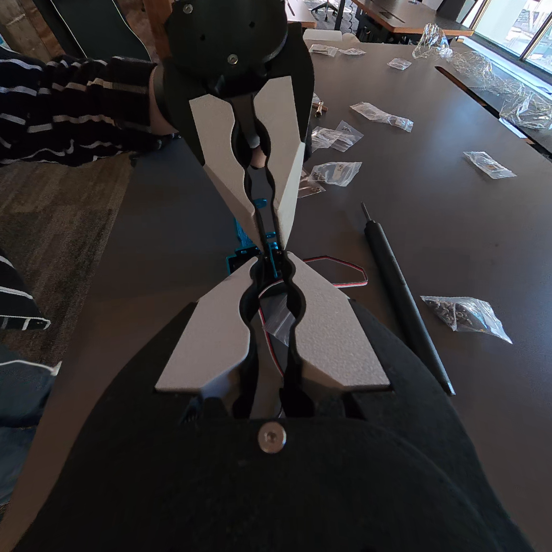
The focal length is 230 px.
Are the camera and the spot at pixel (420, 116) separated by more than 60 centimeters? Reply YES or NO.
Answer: NO
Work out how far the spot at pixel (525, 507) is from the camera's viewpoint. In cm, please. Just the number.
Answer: 13.3
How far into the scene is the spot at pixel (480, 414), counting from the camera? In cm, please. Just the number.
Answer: 15.8
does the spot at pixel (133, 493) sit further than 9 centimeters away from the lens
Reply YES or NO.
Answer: NO
